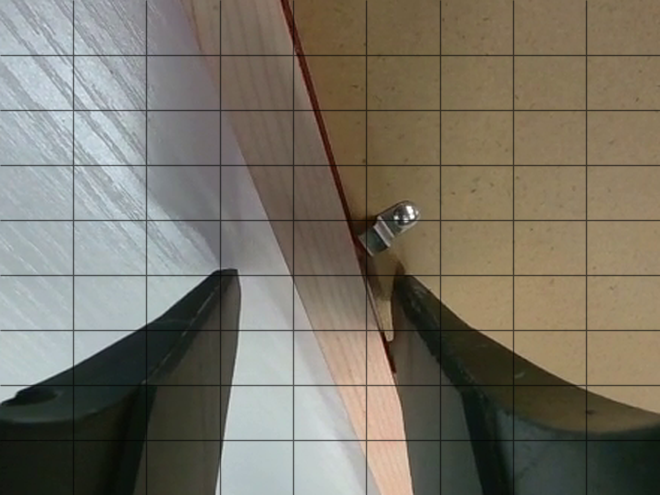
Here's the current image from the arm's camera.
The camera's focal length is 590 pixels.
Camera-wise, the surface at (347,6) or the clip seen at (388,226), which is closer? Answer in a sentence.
In the comparison between the surface at (347,6) and the clip seen at (388,226), the closer to the camera is the surface at (347,6).
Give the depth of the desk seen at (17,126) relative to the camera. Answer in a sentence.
The depth at the desk seen at (17,126) is 115 mm.
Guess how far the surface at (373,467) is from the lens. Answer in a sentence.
From the look of it, the surface at (373,467) is 195 mm from the camera.
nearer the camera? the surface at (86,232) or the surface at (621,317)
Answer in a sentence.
The nearer to the camera, of the surface at (86,232) and the surface at (621,317), is the surface at (86,232).
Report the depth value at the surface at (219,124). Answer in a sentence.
The surface at (219,124) lies at roughly 120 mm from the camera.
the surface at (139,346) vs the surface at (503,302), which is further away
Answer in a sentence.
In this photo, of the surface at (139,346) and the surface at (503,302), the more distant one is the surface at (503,302).
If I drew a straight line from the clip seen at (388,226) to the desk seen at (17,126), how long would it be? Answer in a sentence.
The direct distance between the clip seen at (388,226) and the desk seen at (17,126) works out to 81 mm.
